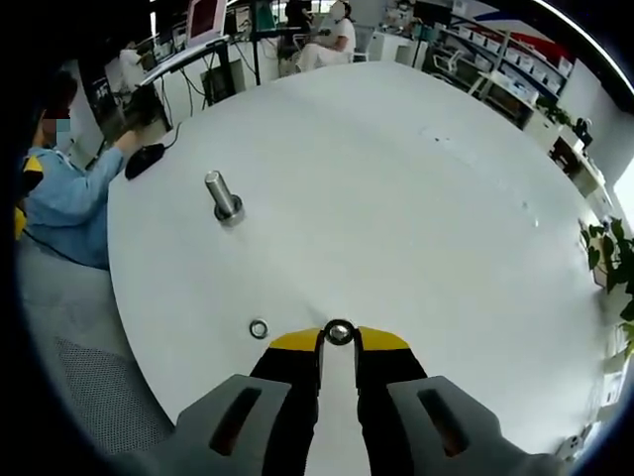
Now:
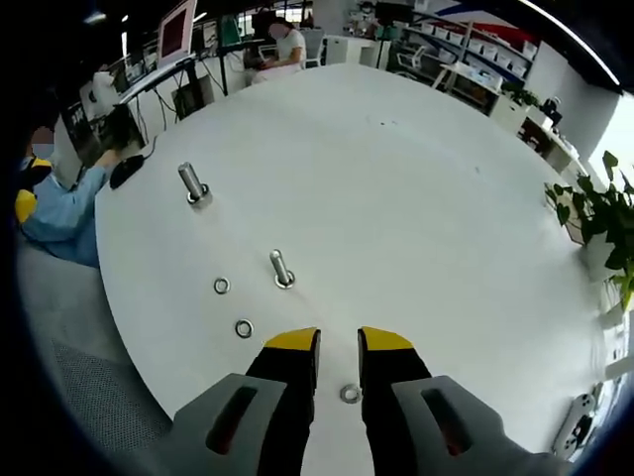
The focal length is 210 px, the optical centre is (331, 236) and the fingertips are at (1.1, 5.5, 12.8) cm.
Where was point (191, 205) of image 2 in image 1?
[219, 219]
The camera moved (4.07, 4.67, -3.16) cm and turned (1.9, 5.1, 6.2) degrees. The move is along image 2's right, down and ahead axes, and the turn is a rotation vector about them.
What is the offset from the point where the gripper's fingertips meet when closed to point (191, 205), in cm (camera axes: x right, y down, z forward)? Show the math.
Match in image 1: (219, 219)
Lens distortion: too large to triangulate
Depth ≈ 23.8 cm
Right of the camera ≈ -19.1 cm
Down from the camera ≈ -4.2 cm
From the fingertips = (right, down, depth) − fingertips = (-19.1, -4.2, 23.8) − (1.1, 5.5, 12.8) = (-20.2, -9.7, 11.0) cm
Between the fingers? no
